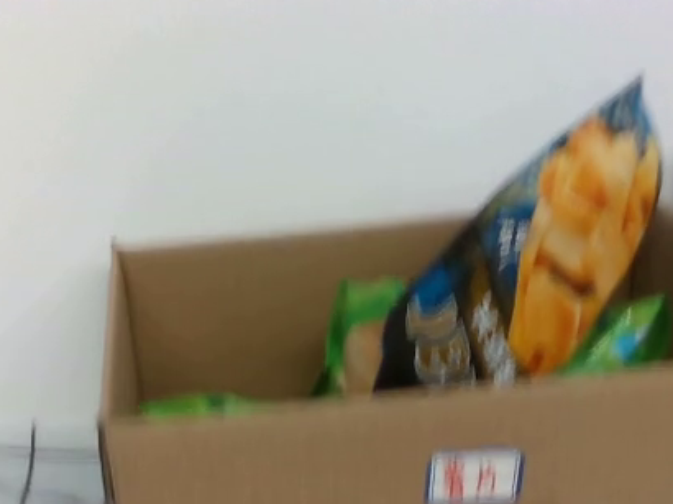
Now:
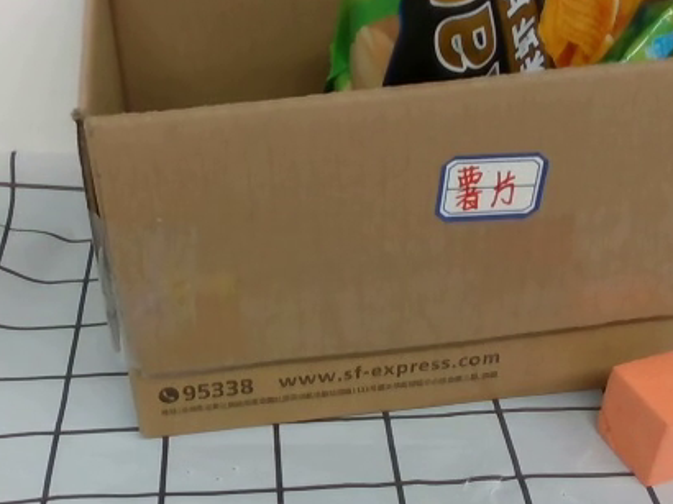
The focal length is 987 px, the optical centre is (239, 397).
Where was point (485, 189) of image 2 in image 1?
[468, 481]
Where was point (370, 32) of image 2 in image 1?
[360, 332]
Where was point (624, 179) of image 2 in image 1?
[594, 472]
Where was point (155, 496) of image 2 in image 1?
out of view
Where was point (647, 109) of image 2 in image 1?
[609, 413]
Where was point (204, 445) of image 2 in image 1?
out of view
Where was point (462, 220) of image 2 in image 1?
out of view
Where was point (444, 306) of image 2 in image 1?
out of view
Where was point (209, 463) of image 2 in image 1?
out of view
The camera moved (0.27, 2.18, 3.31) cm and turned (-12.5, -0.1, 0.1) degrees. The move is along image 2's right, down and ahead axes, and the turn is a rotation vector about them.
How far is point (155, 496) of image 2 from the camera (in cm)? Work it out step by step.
Same point in image 1: out of view, so can't triangulate
Estimated depth ≈ 41.0 cm
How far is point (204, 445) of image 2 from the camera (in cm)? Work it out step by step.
Same point in image 1: out of view, so can't triangulate
Estimated depth ≈ 43.0 cm
